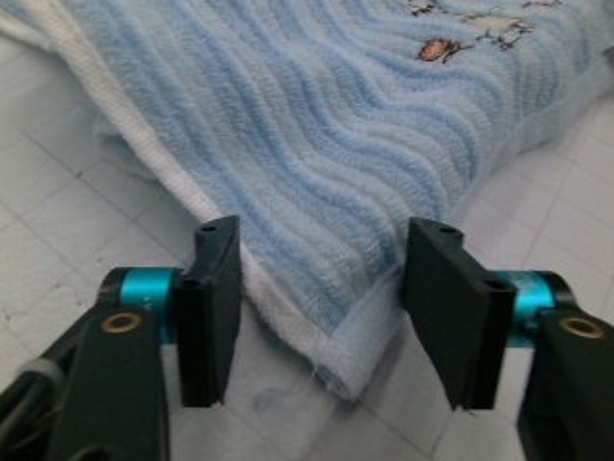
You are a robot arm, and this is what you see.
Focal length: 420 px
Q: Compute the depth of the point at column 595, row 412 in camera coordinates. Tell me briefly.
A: Depth: 5.2 cm.
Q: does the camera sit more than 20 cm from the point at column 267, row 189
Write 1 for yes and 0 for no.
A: 0
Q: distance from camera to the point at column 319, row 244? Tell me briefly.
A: Estimated at 9.4 cm.
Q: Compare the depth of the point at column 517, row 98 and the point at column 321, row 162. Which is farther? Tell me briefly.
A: It's the point at column 517, row 98.
